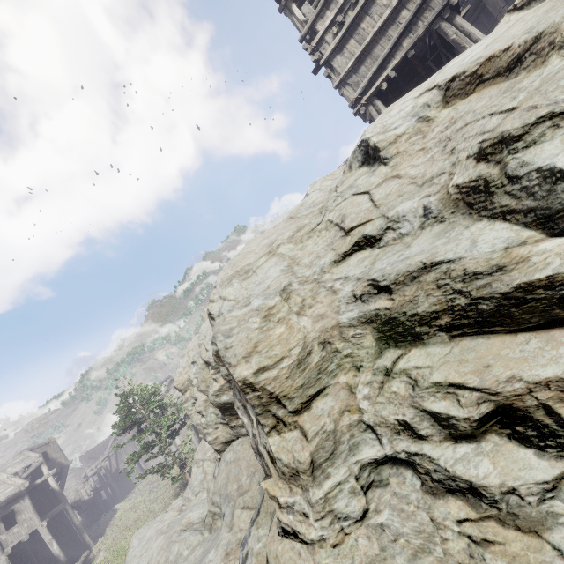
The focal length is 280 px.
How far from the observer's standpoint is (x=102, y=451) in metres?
67.8

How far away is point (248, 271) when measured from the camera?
4.09 metres

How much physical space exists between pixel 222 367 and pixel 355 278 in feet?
17.1

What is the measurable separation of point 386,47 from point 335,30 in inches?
82.6

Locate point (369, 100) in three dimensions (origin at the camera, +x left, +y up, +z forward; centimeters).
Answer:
(-315, 653, 1012)

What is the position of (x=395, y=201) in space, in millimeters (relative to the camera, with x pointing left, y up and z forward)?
(-1194, 850, 2973)

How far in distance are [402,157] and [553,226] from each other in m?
1.78

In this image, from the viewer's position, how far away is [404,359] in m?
2.63

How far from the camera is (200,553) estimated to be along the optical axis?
6.87m

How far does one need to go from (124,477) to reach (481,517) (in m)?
47.4

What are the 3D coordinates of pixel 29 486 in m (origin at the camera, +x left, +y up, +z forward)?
(20.17, -16.30, 22.53)

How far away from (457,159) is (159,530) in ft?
45.4

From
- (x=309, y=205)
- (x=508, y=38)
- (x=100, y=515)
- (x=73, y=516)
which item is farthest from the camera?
(x=100, y=515)

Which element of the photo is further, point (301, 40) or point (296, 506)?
point (301, 40)

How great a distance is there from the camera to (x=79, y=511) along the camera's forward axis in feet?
120

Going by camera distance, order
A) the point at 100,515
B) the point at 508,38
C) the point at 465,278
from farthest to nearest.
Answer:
the point at 100,515, the point at 508,38, the point at 465,278

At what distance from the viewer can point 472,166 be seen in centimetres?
237

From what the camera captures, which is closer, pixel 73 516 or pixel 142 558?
pixel 142 558

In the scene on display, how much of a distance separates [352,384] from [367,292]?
0.95 m

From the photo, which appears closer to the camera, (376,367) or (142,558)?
(376,367)

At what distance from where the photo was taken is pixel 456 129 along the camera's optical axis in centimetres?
279

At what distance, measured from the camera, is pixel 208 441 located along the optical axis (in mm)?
8711

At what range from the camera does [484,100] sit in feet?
8.63
